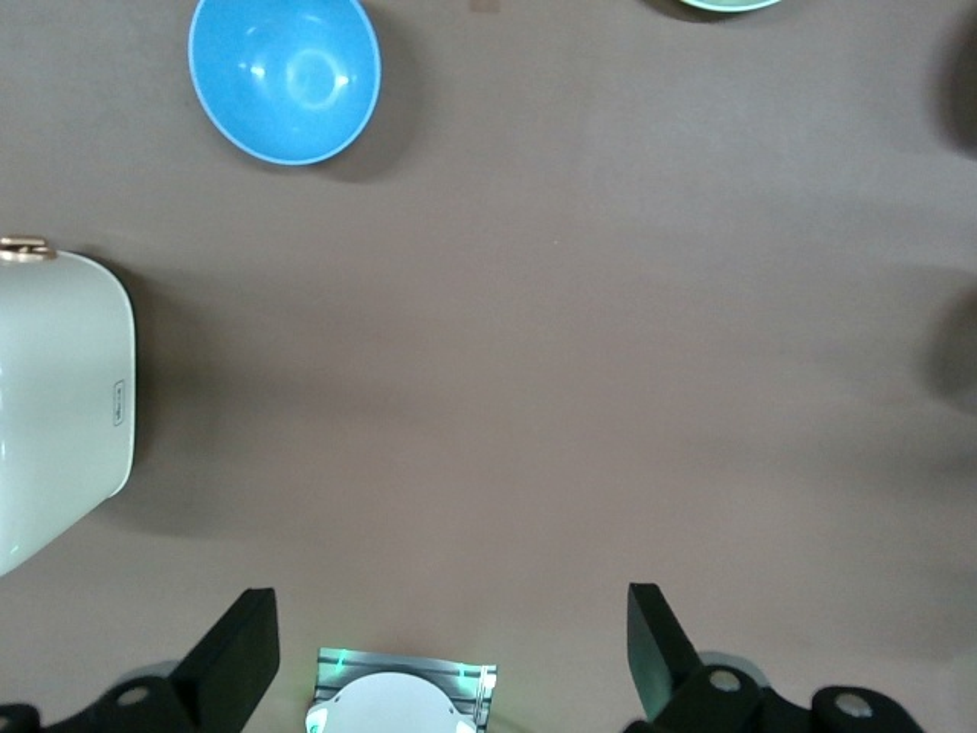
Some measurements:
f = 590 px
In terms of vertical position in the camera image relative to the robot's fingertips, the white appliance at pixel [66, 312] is further up.
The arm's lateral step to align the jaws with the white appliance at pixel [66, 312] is 0.308 m to the left.
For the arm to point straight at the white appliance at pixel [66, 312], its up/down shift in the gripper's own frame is 0.083 m up.
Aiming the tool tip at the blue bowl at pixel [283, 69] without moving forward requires 0.154 m to the left and 0.272 m up.
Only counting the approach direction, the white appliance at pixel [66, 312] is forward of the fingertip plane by 0.280 m.
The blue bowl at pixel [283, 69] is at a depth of 0.458 m.
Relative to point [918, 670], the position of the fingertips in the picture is higher.
